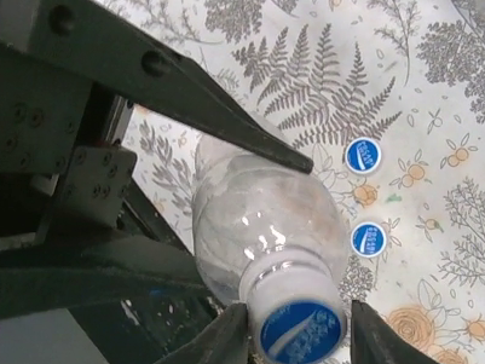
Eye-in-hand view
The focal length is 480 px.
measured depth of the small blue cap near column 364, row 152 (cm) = 37.1
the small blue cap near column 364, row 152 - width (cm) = 2.8
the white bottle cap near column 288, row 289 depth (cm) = 13.9
